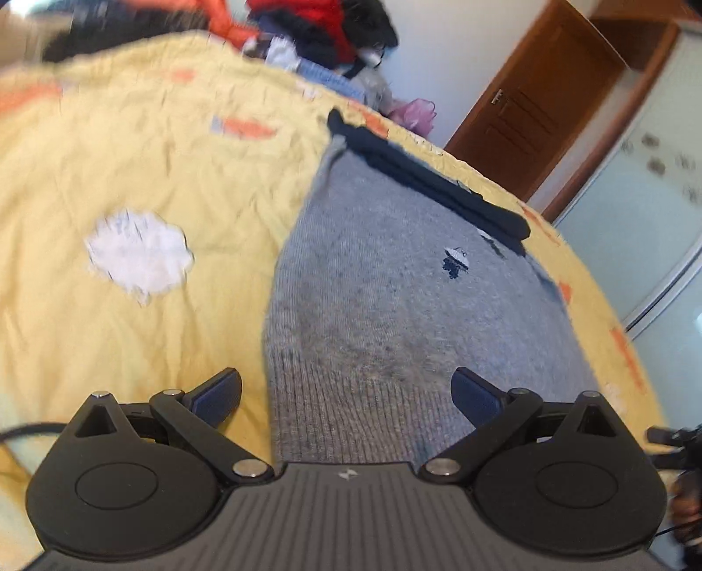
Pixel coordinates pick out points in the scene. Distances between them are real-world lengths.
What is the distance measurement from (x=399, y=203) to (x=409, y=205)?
0.018 meters

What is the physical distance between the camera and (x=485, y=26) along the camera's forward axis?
163.8cm

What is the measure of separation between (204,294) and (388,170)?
329 millimetres

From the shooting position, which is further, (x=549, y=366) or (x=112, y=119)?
(x=549, y=366)

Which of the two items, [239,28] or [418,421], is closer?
[418,421]

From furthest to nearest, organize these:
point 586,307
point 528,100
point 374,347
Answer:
1. point 528,100
2. point 586,307
3. point 374,347

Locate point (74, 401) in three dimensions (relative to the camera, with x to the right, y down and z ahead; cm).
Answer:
(-10.7, 4.3, 9.0)

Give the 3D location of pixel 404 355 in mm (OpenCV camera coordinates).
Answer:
(36, 39, 197)

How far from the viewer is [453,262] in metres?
0.327

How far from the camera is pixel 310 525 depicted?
4.4cm

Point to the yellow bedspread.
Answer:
[131, 175]

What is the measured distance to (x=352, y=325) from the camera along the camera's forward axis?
194mm

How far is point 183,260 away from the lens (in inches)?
6.60

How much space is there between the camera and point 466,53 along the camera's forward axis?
181.7 cm

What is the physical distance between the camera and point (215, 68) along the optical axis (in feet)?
1.387

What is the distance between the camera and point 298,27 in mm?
1235

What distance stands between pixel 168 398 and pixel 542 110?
2877 millimetres

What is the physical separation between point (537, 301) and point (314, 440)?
1.242ft
